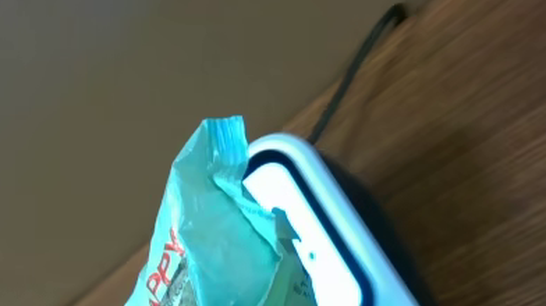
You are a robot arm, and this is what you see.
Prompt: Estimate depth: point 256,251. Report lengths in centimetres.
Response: 9.6 centimetres

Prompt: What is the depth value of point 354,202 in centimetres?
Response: 20.6 centimetres

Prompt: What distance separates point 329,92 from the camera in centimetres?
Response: 32.2 centimetres

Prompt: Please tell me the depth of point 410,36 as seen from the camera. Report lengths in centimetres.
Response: 29.8 centimetres

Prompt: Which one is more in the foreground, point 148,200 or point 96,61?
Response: point 96,61

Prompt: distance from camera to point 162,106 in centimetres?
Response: 29.7 centimetres

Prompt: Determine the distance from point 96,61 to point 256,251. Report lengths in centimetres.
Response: 20.5 centimetres

